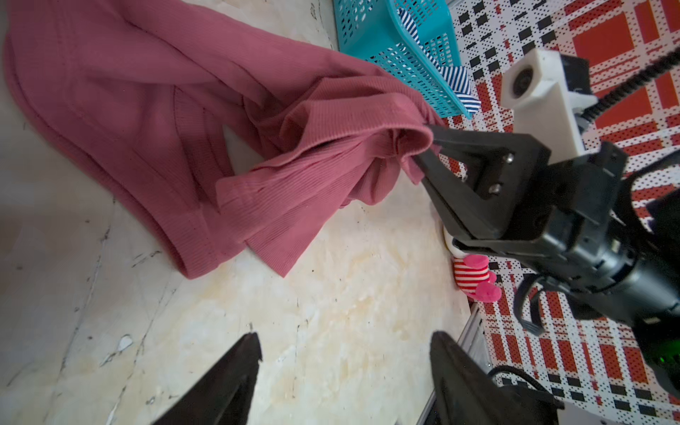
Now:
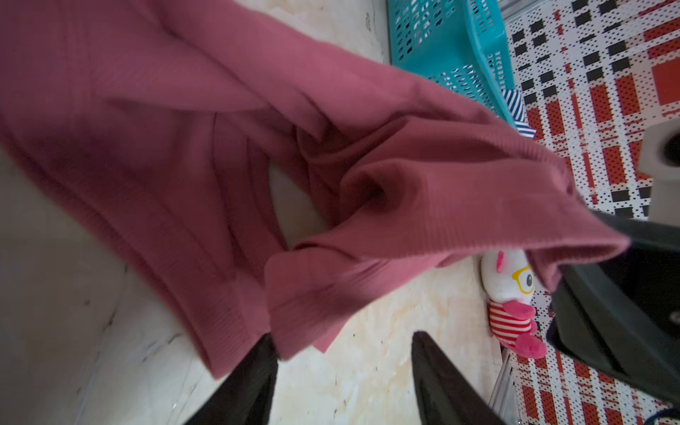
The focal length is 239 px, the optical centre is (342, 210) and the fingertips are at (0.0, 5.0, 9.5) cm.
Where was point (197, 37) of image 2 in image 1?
[150, 26]
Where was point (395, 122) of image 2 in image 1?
[315, 84]
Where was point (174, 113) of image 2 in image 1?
[141, 88]
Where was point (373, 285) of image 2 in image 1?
[291, 187]
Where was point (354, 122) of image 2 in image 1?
[284, 87]
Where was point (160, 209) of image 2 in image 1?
[136, 156]
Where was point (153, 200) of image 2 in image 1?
[130, 152]
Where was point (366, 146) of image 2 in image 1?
[292, 107]
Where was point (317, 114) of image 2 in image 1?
[255, 83]
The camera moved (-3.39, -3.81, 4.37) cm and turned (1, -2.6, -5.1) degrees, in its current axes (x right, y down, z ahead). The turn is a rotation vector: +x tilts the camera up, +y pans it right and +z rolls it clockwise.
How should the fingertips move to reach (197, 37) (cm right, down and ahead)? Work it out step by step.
Same point in image 1: (150, 26)
Lens distortion: small, but non-square pixels can throw off triangulation
Depth ≈ 9.4 cm
Right of the camera ≈ -5.7 cm
Down from the camera ≈ -6.4 cm
Offset = (right, down, depth) − fingertips = (-5.7, -6.4, 9.4) − (0.0, 5.0, 9.5) = (-5.7, -11.4, -0.1) cm
Is that point where the fingertips would close? no
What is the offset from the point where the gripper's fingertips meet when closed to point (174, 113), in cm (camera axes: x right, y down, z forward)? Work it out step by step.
Same point in image 1: (141, 88)
Lens distortion: small, but non-square pixels can throw off triangulation
Depth ≈ 11.5 cm
Right of the camera ≈ -8.1 cm
Down from the camera ≈ -4.4 cm
Offset = (right, down, depth) − fingertips = (-8.1, -4.4, 11.5) − (0.0, 5.0, 9.5) = (-8.1, -9.4, 2.0) cm
Is that point where the fingertips would close? no
